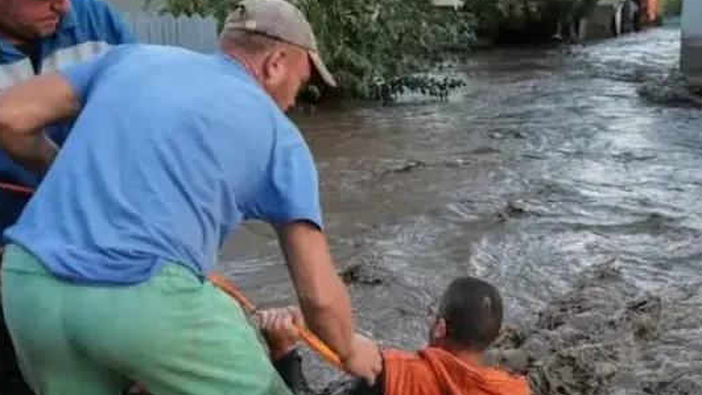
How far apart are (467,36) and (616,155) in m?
5.51

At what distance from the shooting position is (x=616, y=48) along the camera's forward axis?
2820cm

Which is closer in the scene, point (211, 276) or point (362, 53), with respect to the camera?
point (211, 276)

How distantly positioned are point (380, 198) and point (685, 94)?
8.31m

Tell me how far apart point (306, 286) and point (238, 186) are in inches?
11.2

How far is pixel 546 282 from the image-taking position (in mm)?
6816

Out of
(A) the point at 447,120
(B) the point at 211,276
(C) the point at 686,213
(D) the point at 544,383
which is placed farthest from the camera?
(A) the point at 447,120

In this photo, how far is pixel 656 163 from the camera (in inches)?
428

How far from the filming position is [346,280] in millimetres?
6784

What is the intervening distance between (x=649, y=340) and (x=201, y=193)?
3639mm

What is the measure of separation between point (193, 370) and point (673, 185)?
780cm

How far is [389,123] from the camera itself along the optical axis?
13.6 m

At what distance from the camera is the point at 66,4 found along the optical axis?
340cm

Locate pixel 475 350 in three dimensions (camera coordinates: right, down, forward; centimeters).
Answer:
(45, 55, 409)

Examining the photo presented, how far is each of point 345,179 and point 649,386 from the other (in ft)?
17.9

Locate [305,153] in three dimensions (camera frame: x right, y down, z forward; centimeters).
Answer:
(-11, -10, 268)

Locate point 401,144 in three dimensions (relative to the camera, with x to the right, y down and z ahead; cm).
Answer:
(54, -56, 1201)

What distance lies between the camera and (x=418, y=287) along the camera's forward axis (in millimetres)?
6662

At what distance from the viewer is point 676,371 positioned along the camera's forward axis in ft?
17.0

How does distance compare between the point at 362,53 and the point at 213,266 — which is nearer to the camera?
the point at 213,266

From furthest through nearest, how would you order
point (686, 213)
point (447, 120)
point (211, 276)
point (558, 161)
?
point (447, 120) → point (558, 161) → point (686, 213) → point (211, 276)

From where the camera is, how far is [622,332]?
5.72 meters

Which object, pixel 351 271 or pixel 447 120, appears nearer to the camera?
pixel 351 271
